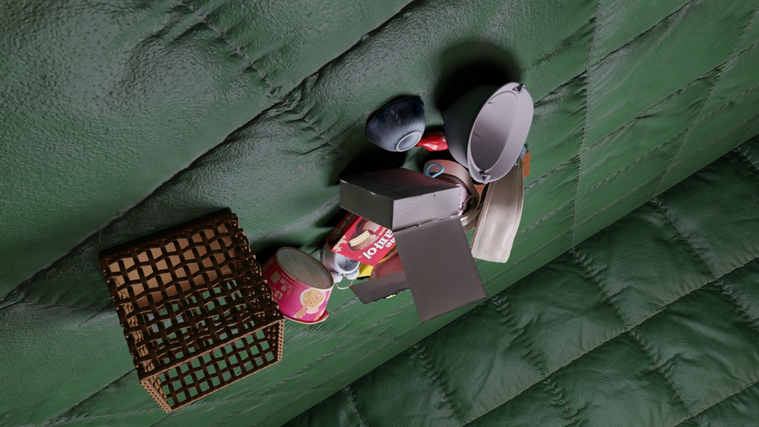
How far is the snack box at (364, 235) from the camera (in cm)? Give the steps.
Edge pixels: (334, 228), (389, 252)
Physical size ≈ 12.9 cm
Size in pixels = sqrt((389 - 334)^2 + (252 - 228)^2) = 60 px
Focal length ≈ 540 px
Distance from the camera = focal length * physical size / size in pixels = 540 * 12.9 / 60 = 116.1 cm
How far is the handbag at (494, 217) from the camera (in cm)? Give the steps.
Edge pixels: (517, 159), (495, 262)
Physical size ≈ 23.0 cm
Size in pixels = sqrt((517 - 495)^2 + (262 - 159)^2) = 105 px
Distance from the camera = focal length * physical size / size in pixels = 540 * 23.0 / 105 = 118.3 cm
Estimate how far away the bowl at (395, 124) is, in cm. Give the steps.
Edge pixels: (366, 124), (425, 124)
Physical size ≈ 10.0 cm
Size in pixels = 425 - 366 = 59 px
Distance from the camera = focal length * physical size / size in pixels = 540 * 10.0 / 59 = 91.5 cm
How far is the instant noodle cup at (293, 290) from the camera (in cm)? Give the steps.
Edge pixels: (298, 248), (298, 322)
Physical size ≈ 15.4 cm
Size in pixels = 322 - 248 = 74 px
Distance from the camera = focal length * physical size / size in pixels = 540 * 15.4 / 74 = 112.4 cm
